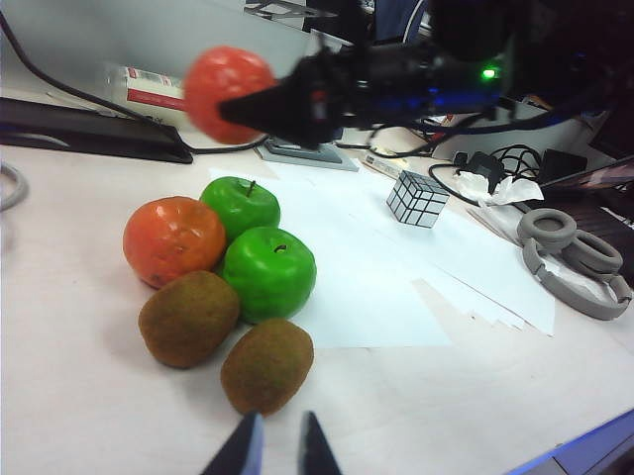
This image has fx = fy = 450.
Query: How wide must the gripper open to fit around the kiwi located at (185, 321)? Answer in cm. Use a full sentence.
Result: In reality, the kiwi located at (185, 321) is 6.8 cm wide.
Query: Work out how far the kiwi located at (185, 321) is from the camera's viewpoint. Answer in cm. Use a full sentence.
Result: Measured from the camera, the kiwi located at (185, 321) is 29.8 cm away.
